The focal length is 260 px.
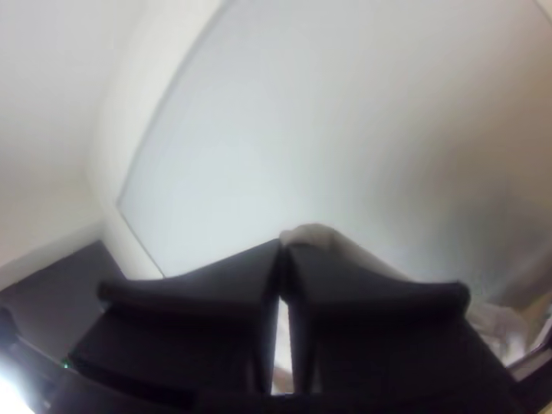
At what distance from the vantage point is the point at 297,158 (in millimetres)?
730

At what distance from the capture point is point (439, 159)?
0.551 meters

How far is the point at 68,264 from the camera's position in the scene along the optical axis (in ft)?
4.609

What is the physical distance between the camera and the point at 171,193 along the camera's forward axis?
104.3 cm

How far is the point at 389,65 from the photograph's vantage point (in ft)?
1.728

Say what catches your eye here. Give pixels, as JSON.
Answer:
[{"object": "t-shirt", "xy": [320, 234]}]

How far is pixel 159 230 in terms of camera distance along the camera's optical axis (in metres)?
1.181

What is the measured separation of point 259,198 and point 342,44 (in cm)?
51.8

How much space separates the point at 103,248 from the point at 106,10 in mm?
1608

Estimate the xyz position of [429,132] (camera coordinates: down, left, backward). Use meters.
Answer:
(-0.173, -0.373, -0.542)

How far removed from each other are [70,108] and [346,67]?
1.290 meters

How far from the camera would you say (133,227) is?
1.308 metres

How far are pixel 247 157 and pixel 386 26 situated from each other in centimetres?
55.6

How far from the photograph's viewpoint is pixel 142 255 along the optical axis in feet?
4.488

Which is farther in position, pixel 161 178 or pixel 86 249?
pixel 86 249

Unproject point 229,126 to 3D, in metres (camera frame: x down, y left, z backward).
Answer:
(-0.250, 0.148, -0.797)

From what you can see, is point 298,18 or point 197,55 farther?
point 197,55

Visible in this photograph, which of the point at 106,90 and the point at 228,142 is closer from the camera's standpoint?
the point at 228,142
